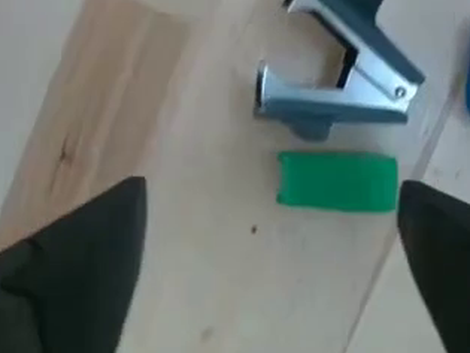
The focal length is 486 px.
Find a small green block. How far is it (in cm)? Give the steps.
Location: (337, 180)
Edge pixels: (336, 210), (338, 151)
Size in the image = √((338 - 336)² + (210 - 151)²) = 59 px
Real size ≈ 1.8 cm
Distance from the camera = focal length · real size / size in the image = 486 · 1.8 / 59 = 14.8 cm
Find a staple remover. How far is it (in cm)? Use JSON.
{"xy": [375, 69], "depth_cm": 15.5}
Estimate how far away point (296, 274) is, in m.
0.17
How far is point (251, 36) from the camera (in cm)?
16.8
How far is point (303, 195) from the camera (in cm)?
15.3
